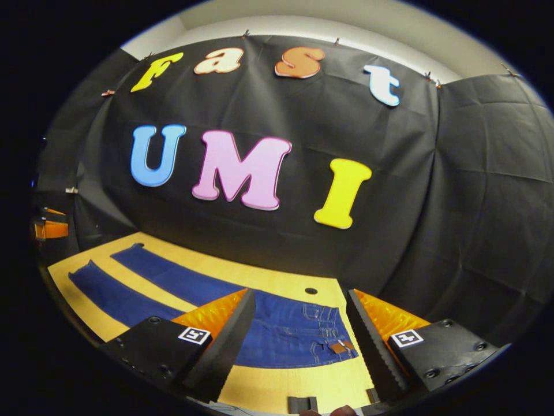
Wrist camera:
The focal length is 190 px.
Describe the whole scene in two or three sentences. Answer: A wide, round fisheye view shows a light wooden table with a dark blue garment spread out on it. A black gripper with orange parts and square markers reaches in from the bottom. Behind the table hangs a black cloth with colourful letters spelling "Fast UMI".
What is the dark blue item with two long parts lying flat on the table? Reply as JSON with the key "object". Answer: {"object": "jeans"}
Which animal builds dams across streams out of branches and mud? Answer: The beaver
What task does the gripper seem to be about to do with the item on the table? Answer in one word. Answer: Folding
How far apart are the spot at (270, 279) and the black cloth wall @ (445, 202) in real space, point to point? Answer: 0.800 metres
